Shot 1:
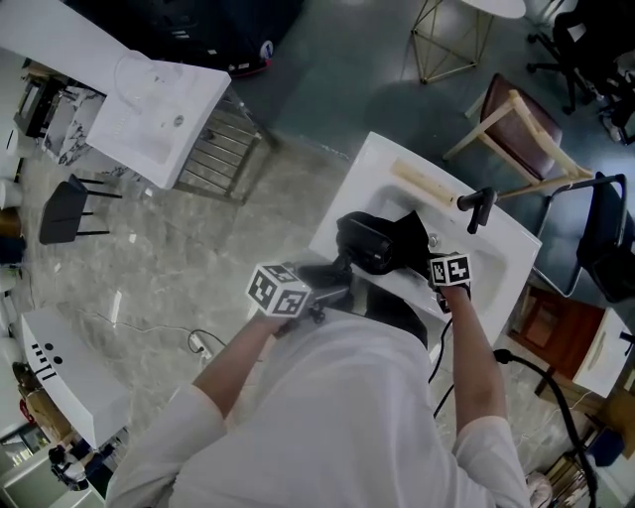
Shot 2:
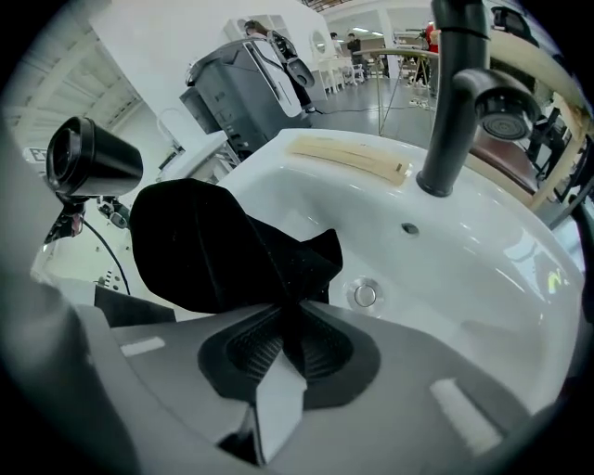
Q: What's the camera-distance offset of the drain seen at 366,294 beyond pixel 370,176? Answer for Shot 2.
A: approx. 1.8 inches
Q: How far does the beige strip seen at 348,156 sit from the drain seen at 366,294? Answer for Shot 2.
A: approx. 8.9 inches
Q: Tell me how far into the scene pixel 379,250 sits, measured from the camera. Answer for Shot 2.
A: approx. 7.9 inches
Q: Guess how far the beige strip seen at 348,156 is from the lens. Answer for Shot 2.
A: approx. 7.5 inches
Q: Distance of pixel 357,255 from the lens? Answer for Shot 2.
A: approx. 9.5 inches
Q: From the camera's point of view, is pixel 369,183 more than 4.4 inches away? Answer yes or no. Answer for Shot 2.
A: yes
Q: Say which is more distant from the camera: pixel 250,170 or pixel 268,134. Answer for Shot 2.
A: pixel 268,134
